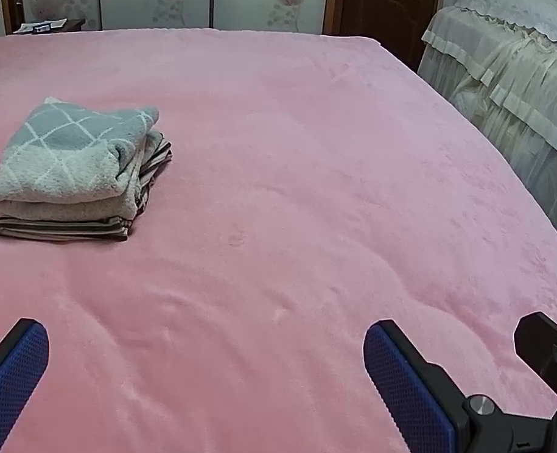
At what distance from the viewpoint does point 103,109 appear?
2.632 ft

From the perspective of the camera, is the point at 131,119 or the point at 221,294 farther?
the point at 131,119

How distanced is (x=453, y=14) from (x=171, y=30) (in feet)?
4.99

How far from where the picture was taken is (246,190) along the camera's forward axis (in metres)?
0.61

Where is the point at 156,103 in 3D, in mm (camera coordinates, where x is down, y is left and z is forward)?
(-302, 289, 845)

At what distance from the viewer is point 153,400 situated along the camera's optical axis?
329 mm

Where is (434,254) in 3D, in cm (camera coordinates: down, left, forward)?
(4.3, -24.5, 55.0)

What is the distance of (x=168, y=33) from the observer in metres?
1.41

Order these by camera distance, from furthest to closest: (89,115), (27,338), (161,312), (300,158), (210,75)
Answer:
1. (210,75)
2. (300,158)
3. (89,115)
4. (161,312)
5. (27,338)

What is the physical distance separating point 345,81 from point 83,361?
1041mm

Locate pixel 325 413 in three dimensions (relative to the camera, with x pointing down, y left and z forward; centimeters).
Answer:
(18.8, -5.6, 34.8)

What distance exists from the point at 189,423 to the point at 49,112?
53.2 centimetres

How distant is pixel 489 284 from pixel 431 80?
5.871ft

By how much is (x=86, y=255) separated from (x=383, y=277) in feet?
1.34

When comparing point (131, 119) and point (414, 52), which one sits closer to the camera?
point (131, 119)

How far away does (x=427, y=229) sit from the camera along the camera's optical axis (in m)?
0.59

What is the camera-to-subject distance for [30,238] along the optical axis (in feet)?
1.51

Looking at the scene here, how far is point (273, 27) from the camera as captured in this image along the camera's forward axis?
7.034ft

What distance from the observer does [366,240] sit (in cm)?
55.3

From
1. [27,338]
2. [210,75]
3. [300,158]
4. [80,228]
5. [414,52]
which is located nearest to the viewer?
[27,338]

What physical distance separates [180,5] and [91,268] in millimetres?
2113

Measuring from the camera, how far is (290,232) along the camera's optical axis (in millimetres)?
543

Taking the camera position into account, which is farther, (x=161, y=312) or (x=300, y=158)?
(x=300, y=158)
